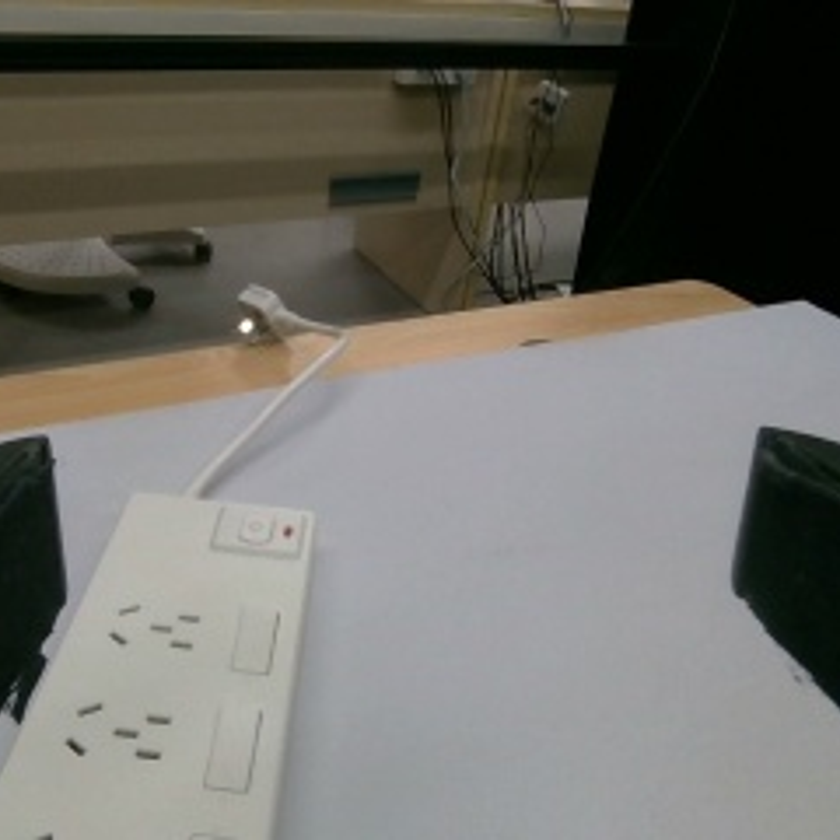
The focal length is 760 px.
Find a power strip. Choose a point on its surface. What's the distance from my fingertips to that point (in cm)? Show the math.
Where the fingertips would meet: at (383, 470), depth ~ 11.4 cm
Power strip: at (145, 757), depth ~ 24.0 cm
Ahead = object depth - fingertip depth = 24.0 - 11.4 = 12.6 cm
Right of the fingertips ~ -6.5 cm
Down from the fingertips ~ 9.9 cm
Total distance = sqrt(ahead**2 + right**2 + down**2) = sqrt(12.6**2 + (-6.5)**2 + 9.9**2) = 17.3 cm
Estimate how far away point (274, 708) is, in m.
0.26
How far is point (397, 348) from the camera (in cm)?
55.9
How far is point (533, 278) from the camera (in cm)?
184.5
